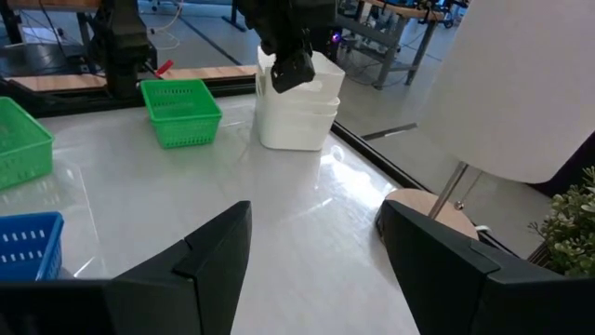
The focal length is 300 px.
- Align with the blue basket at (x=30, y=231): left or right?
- Left
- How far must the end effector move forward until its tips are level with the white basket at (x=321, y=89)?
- 0.444 m
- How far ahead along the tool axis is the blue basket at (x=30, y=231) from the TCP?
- 0.159 m
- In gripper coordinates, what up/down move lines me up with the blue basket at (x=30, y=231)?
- 0.107 m down
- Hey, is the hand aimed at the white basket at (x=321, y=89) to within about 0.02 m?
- No
